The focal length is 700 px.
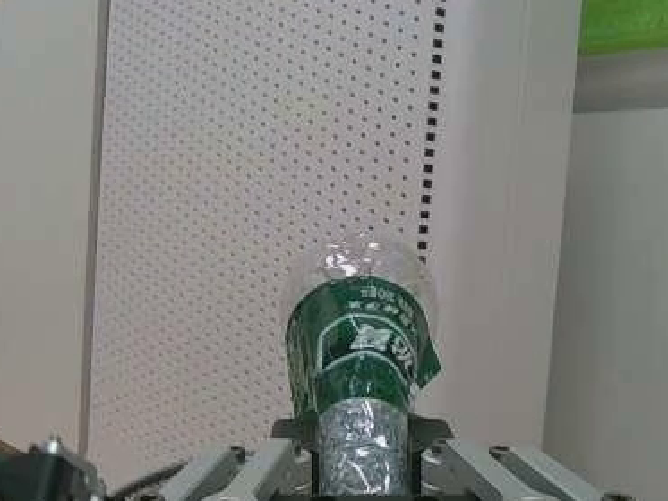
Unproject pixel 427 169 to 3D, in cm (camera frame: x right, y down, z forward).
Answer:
(8.5, -7.4, 64.5)

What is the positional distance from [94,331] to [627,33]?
883mm

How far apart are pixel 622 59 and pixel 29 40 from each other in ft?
3.06

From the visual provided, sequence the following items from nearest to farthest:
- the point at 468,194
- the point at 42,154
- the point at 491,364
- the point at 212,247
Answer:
the point at 468,194, the point at 491,364, the point at 212,247, the point at 42,154

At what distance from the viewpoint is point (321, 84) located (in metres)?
0.72

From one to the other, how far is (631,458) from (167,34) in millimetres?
880

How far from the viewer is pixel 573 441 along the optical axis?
1.08 meters

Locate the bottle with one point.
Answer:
[366,346]

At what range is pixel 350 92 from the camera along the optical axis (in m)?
0.69

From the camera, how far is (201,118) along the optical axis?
83.1 cm

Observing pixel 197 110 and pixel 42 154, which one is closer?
pixel 197 110

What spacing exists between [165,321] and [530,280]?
441mm

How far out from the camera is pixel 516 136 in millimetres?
721

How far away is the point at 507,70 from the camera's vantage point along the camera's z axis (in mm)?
694

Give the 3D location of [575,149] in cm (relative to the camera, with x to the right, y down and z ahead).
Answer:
(37.0, -15.4, 108.6)

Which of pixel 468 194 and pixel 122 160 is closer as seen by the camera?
pixel 468 194

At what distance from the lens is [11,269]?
3.882 feet

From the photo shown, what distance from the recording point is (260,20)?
772 millimetres
